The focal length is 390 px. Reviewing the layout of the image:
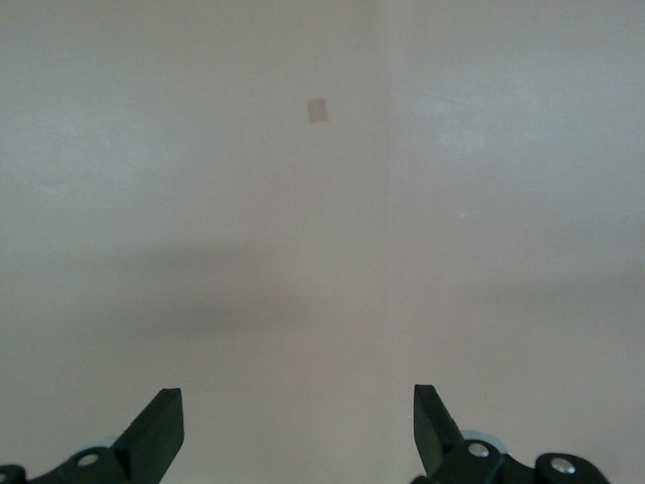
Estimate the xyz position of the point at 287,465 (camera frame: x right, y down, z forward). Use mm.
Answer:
(-60, 346, 614)

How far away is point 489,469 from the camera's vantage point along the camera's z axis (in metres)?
0.096

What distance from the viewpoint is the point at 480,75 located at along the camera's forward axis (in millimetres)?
502

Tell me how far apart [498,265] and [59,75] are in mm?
645

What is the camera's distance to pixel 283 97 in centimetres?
51.1

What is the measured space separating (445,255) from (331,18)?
0.346 metres

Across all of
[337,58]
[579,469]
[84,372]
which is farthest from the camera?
[84,372]

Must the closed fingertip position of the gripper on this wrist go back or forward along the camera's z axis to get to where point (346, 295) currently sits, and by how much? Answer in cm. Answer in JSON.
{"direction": "forward", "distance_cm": 39.7}

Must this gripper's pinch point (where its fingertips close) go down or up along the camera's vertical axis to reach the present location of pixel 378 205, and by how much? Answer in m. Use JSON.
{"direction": "up", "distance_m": 0.119}

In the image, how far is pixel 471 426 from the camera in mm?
597

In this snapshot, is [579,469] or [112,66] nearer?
[579,469]

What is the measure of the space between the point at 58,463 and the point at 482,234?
0.734 metres

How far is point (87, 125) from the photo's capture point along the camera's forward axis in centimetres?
51.9

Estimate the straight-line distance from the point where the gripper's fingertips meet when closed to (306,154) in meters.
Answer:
0.405

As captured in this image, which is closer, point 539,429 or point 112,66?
point 112,66

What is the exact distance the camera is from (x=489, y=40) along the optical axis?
494 mm

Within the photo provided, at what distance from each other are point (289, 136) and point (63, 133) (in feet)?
1.000

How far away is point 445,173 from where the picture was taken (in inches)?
20.73

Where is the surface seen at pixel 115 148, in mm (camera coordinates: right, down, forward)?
(-284, -132, 525)

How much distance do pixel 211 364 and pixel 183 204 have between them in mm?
240

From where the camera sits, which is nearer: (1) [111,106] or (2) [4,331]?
(1) [111,106]

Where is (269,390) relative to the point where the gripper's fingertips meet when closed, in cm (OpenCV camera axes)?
(-7.4, 15.6, 42.5)

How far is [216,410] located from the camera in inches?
23.48

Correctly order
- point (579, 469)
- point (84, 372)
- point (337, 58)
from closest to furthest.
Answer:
point (579, 469) → point (337, 58) → point (84, 372)

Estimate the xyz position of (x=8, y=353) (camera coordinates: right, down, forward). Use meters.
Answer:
(-0.474, 0.160, 0.579)

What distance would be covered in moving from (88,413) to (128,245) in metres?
0.278

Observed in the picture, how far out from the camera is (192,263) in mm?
554
